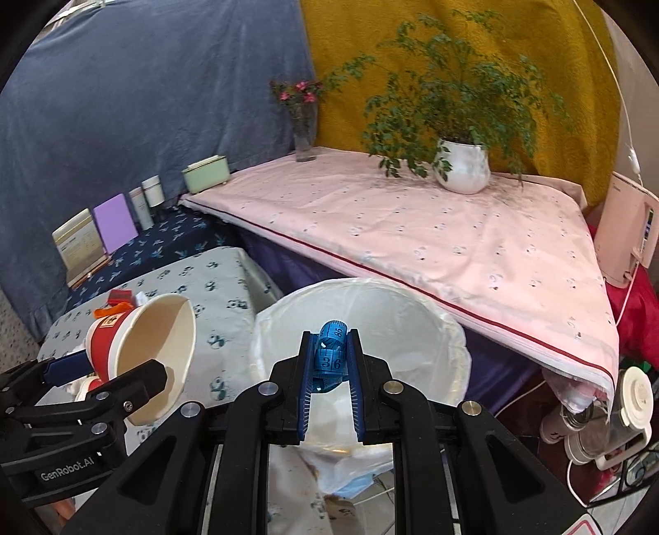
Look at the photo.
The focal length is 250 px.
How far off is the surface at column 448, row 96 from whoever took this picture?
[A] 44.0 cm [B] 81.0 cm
A

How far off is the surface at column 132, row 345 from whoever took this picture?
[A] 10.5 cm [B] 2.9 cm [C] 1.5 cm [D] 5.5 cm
A

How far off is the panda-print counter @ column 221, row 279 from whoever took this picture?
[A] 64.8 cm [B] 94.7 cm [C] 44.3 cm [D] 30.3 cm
C

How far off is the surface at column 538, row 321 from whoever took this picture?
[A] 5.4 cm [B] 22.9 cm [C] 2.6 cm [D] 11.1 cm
B

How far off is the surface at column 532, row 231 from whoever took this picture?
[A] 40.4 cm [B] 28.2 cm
A

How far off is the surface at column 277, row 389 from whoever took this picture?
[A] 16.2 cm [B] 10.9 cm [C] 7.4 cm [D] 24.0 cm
C

